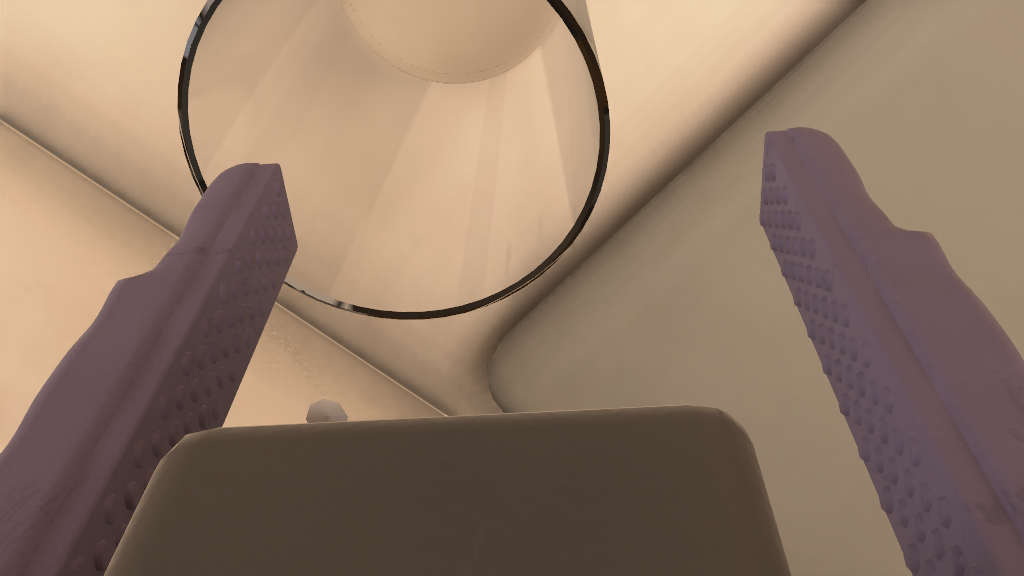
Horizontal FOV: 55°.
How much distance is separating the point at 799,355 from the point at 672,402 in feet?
0.14

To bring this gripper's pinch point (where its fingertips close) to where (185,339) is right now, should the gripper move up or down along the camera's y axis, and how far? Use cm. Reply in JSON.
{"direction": "down", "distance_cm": 2.3}

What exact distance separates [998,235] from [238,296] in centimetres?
23.3

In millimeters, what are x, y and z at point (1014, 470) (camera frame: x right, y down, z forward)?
(46, 17, 88)

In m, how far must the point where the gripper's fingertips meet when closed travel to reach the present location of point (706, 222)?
0.13

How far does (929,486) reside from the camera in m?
0.10

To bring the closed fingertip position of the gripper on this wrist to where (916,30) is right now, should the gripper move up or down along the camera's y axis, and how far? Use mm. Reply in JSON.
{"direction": "up", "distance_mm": 51}

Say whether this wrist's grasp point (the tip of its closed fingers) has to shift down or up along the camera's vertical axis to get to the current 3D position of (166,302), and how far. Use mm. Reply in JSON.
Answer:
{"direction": "down", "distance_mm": 19}

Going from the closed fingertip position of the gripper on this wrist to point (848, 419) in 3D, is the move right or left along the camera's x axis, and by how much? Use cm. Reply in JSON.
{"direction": "right", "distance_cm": 4.0}

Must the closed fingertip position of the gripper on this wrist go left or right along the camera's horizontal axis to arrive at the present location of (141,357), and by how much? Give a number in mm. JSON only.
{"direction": "left", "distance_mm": 46}

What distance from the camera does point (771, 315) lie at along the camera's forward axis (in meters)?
0.30

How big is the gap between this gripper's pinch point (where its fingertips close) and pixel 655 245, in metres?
0.14

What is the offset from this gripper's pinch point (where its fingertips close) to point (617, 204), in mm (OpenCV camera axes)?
(33, -11, 154)

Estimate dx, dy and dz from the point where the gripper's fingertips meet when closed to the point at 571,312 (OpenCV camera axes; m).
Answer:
(0.017, 0.025, 0.143)

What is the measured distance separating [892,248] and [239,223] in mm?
92

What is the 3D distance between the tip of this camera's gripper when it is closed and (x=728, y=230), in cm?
13.4

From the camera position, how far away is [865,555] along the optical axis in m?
0.35

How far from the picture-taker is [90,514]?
9.5 centimetres

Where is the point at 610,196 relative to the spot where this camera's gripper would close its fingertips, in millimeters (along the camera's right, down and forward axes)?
(31, -13, 153)

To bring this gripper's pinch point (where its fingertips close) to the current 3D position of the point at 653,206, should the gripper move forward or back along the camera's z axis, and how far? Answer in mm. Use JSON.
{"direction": "forward", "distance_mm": 133}
